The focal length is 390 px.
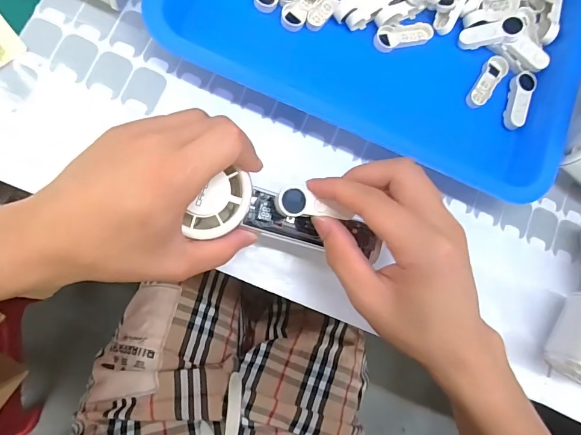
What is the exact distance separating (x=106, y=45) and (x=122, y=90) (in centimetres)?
3.5

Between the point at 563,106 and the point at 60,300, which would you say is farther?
the point at 60,300

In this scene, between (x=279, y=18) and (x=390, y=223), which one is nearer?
(x=390, y=223)

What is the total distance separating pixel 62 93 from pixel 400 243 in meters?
0.25

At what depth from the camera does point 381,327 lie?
8.60 inches

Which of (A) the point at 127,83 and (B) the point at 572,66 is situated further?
(B) the point at 572,66

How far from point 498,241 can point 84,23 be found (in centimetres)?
36.8

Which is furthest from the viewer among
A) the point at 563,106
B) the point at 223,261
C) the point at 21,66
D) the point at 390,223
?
the point at 563,106

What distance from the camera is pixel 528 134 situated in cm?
32.5

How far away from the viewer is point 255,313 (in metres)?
0.55

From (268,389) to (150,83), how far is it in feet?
1.16

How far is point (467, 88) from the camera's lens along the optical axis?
1.099 feet

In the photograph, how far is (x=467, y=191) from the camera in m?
0.32

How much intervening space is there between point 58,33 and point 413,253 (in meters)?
0.29

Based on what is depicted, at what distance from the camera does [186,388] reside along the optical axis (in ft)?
1.36

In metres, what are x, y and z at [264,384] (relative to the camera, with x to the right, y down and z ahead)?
(-0.031, 0.197, 0.458)

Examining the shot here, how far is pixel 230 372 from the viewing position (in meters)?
0.44

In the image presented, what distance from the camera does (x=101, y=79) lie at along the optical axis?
0.28m

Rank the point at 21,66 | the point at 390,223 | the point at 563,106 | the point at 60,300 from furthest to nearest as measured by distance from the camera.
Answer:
the point at 60,300
the point at 563,106
the point at 21,66
the point at 390,223

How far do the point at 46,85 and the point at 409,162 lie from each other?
252 mm

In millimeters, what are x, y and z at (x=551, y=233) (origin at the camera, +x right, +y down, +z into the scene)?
(224, 14, 335)

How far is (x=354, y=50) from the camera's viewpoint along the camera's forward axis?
319mm

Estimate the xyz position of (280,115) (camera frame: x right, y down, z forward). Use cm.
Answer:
(-0.8, -7.9, 30.4)
